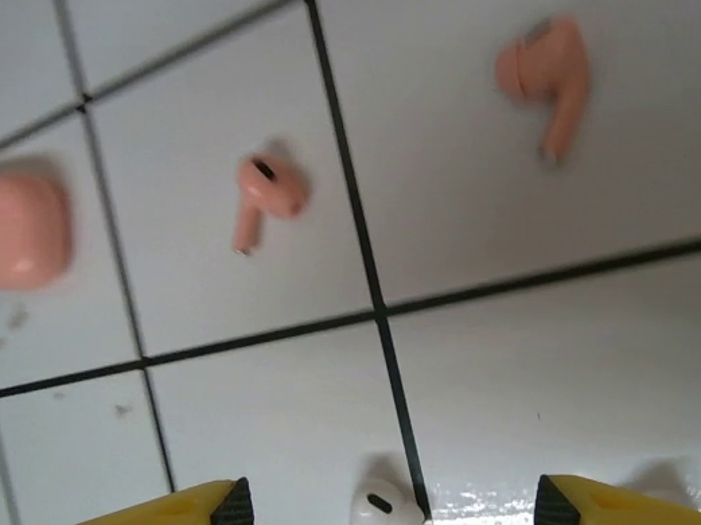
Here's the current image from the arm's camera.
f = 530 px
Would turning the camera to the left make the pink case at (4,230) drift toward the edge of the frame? No
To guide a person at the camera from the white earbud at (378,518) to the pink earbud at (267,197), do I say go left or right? Left
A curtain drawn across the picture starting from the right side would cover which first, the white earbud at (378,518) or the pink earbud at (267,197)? The white earbud
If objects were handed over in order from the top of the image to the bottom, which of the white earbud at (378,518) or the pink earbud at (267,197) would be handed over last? The white earbud
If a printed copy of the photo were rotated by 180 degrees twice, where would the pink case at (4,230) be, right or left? Left
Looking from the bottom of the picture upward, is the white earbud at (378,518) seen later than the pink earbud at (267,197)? No
